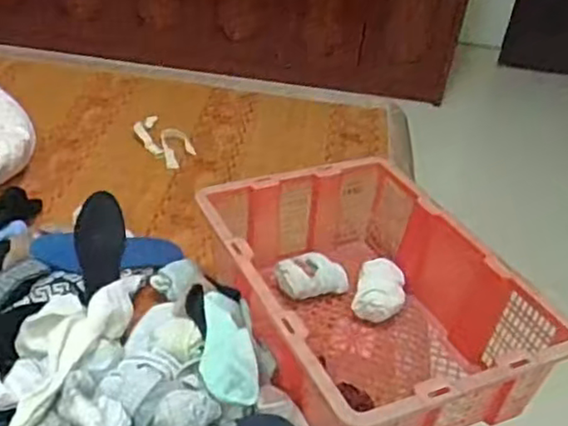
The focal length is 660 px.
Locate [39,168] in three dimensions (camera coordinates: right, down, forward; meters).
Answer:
(-0.477, -0.087, 1.277)

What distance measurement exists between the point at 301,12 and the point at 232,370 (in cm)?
175.2

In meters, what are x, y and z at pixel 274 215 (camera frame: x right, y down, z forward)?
(-0.016, 0.005, 1.062)

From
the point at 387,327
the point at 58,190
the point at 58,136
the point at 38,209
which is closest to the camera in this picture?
the point at 387,327

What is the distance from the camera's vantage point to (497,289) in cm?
90.3

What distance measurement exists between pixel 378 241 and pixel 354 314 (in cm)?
20.0

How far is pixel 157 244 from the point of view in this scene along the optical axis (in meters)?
1.064

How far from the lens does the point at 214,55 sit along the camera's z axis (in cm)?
248.8

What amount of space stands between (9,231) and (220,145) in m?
0.527

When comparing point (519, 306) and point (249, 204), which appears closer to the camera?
point (519, 306)

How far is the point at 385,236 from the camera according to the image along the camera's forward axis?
120.4cm

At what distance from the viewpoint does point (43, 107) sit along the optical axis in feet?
4.812

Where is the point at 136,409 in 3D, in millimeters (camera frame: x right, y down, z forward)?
(-171, 229, 764)

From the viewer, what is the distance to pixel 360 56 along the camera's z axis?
2275 millimetres

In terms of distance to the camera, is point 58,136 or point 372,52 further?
point 372,52

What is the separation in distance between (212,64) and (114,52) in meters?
0.386

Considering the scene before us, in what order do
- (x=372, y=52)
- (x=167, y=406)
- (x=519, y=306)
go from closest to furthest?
(x=167, y=406) < (x=519, y=306) < (x=372, y=52)

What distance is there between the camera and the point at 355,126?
1493 mm

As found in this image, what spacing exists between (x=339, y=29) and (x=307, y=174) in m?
1.351

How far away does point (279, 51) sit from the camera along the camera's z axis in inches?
94.63

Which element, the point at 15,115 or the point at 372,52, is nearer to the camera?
the point at 15,115

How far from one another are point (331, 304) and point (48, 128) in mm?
745

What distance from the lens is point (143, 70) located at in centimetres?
162.1
